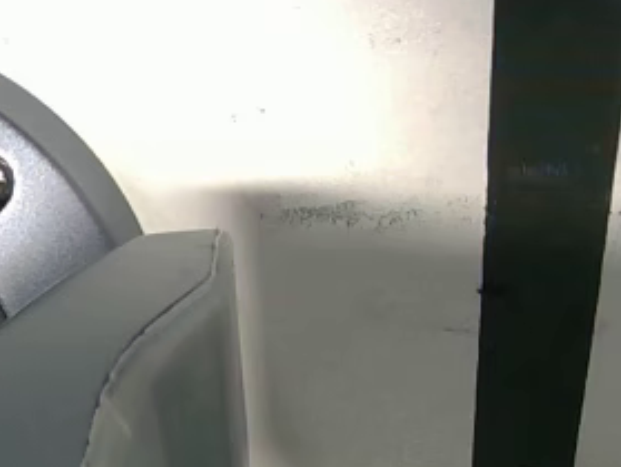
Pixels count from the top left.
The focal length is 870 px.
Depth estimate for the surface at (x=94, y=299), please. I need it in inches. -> Roughly 4.0 in from the viewpoint.
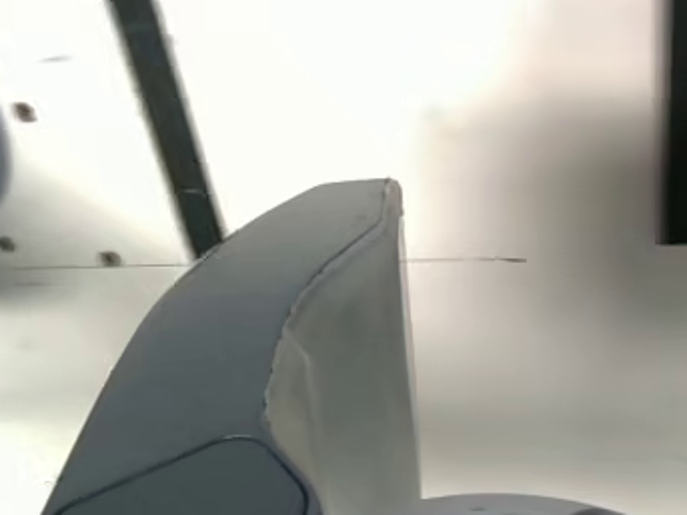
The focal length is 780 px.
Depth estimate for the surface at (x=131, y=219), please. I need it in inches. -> Roughly 13.2 in from the viewpoint.
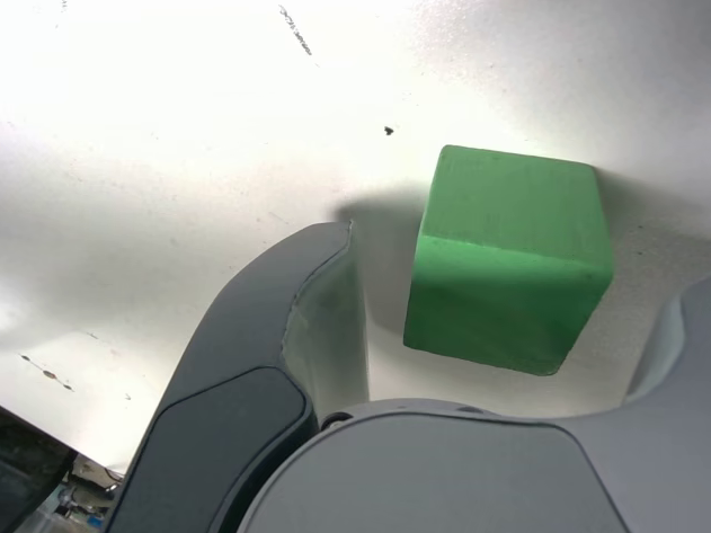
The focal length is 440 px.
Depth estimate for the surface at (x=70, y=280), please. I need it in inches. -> Roughly 8.7 in from the viewpoint.
